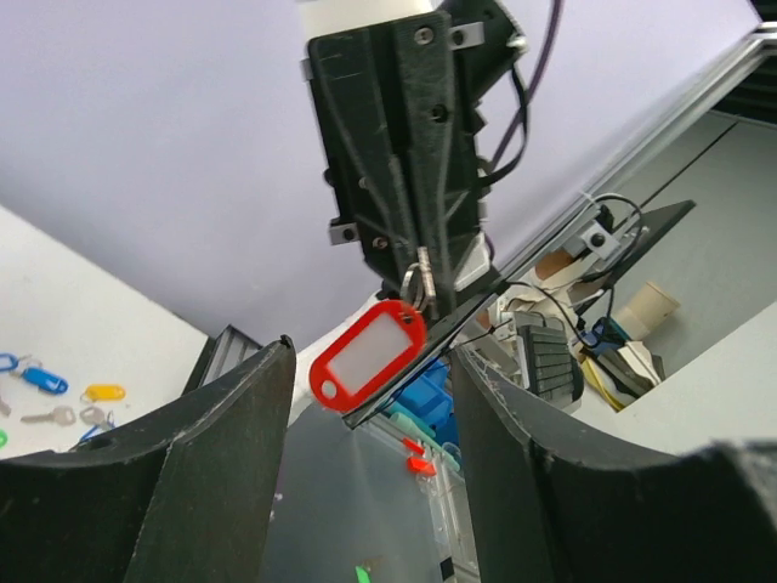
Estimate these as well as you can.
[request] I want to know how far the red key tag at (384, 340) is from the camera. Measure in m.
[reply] 0.17m
